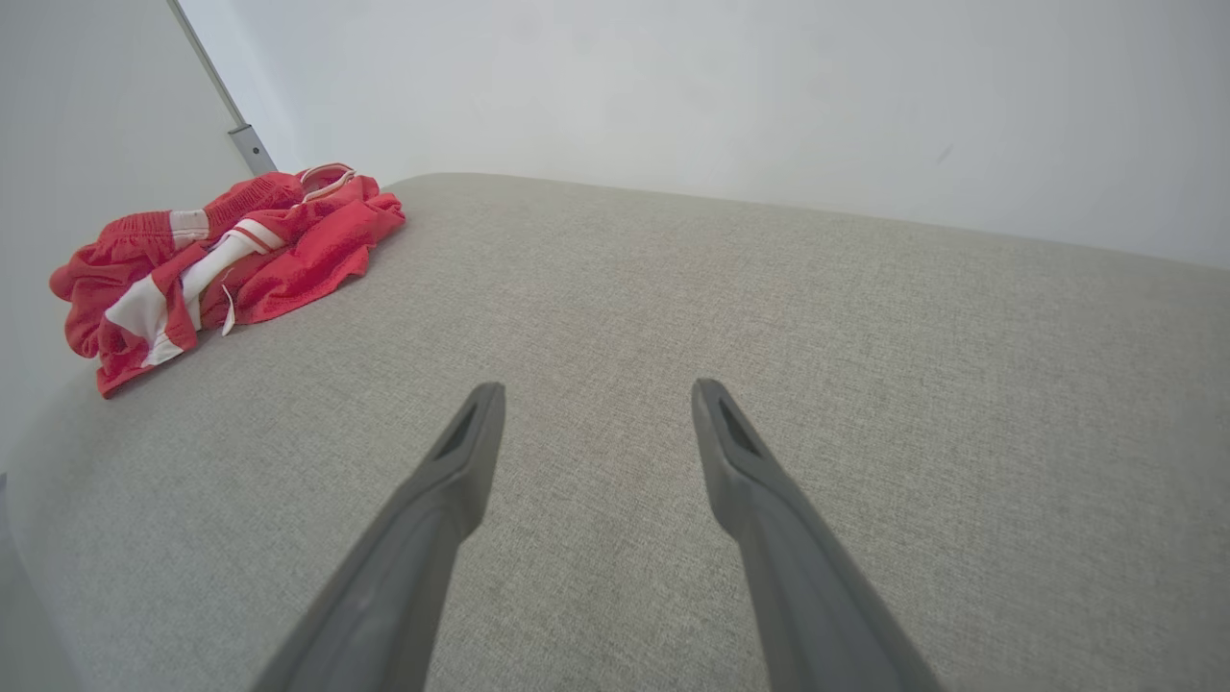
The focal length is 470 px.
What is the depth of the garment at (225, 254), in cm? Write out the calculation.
Actual size ≈ 9.3 cm
Endpoints: (204, 208), (256, 321)
Apparent size = √((256 − 204)² + (321 − 208)²) = 124 px
Distance from the camera = focal length × actual size / apparent size = 470 × 9.3 / 124 = 35.2 cm
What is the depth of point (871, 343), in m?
0.226
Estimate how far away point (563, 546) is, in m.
0.180
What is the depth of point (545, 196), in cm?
43.0
